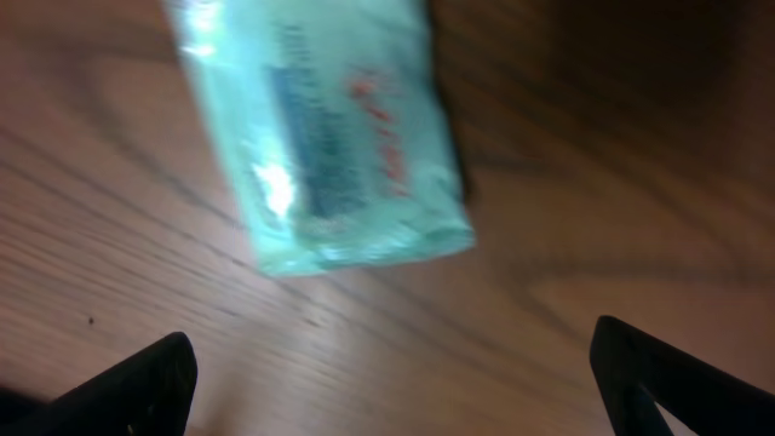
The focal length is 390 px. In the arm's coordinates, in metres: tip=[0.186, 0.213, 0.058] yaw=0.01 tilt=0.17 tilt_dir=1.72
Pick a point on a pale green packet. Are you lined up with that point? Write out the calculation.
Pale green packet: pixel (310, 67)
Where the gripper would land: (388, 253)
Offset right in the image ≈ -0.024 m
Offset up in the image ≈ 0.072 m
Image right, in the arm's axes = (cos(yaw), sin(yaw)) = (cos(0.01), sin(0.01)) = (1.000, 0.010)
Image up, in the arm's axes = (-sin(yaw), cos(yaw)) = (-0.010, 1.000)
Move = offset right × image right + offset up × image up = -0.024 × (1.000, 0.010) + 0.072 × (-0.010, 1.000) = (-0.025, 0.072) m
Target = tip + move = (0.186, 0.213) + (-0.025, 0.072) = (0.161, 0.285) m
Distance to move = √((-0.025)² + 0.072²) = 0.076 m
Lined up (within 0.02 m)? 0.076 ≥ 0.02, so no
